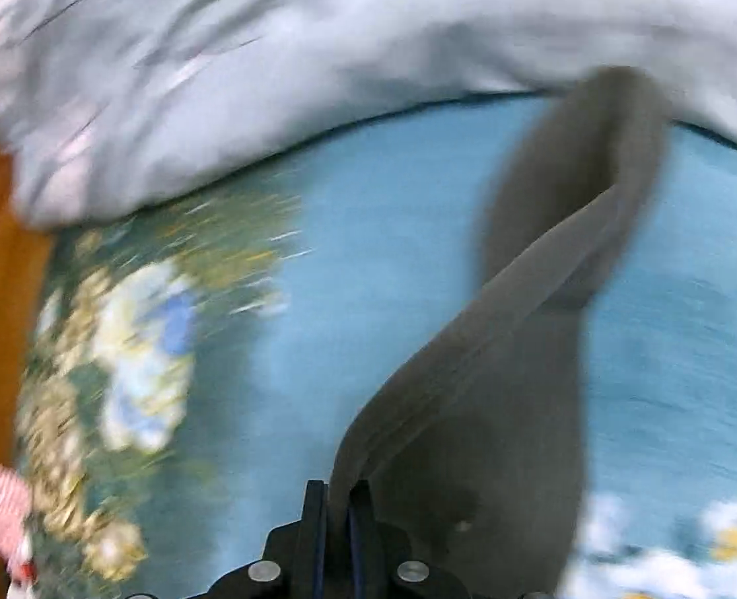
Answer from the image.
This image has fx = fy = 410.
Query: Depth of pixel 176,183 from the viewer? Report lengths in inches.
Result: ~14.4 in.
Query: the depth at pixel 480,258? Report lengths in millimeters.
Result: ~249 mm.
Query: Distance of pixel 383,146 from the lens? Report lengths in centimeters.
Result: ~30.4 cm.
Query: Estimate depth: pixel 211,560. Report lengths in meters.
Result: ~0.251 m.
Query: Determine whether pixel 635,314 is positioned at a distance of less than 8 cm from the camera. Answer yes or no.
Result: No.
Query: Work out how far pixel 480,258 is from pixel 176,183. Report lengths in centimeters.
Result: ~29.8 cm.
